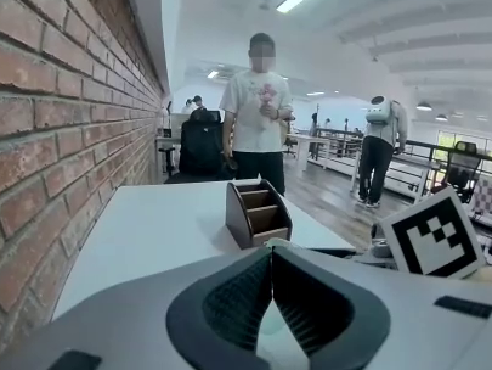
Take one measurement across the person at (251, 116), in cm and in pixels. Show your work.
Real span ≈ 48.1 cm
Edge pixels: (225, 119), (291, 112)
Span in pixels = √((291 − 225)² + (119 − 112)²) = 66 px
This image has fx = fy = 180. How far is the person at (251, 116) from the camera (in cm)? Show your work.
Depth = focal length × real span / span in pixels = 180 × 48.1 / 66 = 131.2 cm
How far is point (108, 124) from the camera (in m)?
0.480
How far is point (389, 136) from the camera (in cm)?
215.4
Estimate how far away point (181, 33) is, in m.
2.470
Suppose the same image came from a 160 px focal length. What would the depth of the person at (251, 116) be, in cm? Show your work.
Depth = focal length × real span / span in pixels = 160 × 48.1 / 66 = 116.6 cm
